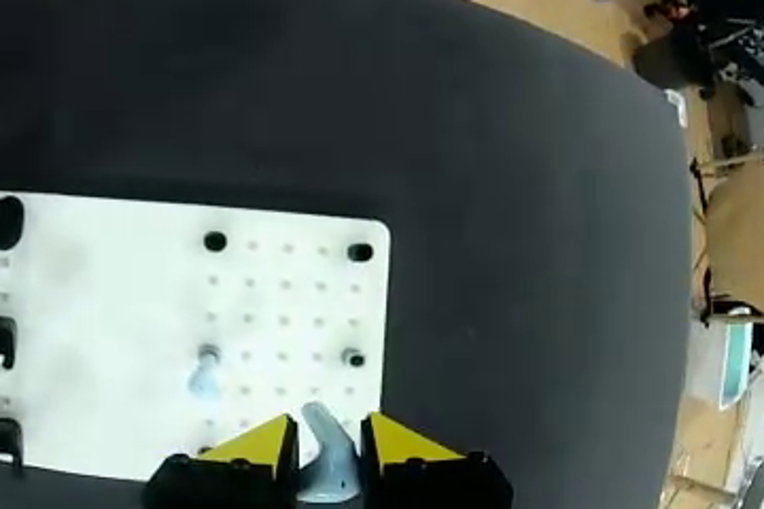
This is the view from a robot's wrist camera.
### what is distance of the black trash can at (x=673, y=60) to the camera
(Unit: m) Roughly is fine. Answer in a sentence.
From the viewpoint of this photo, the black trash can at (x=673, y=60) is 1.27 m away.

